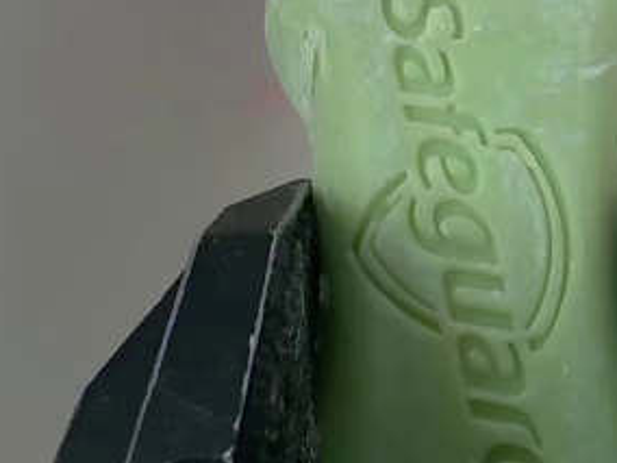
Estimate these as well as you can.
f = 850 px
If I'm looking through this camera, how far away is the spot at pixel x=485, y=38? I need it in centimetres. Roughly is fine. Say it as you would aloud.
nine centimetres
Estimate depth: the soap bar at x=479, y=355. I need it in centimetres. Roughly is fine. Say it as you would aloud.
eight centimetres
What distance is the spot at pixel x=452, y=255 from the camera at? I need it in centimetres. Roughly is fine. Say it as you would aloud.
eight centimetres
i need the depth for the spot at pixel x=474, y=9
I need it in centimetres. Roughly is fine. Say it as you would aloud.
nine centimetres
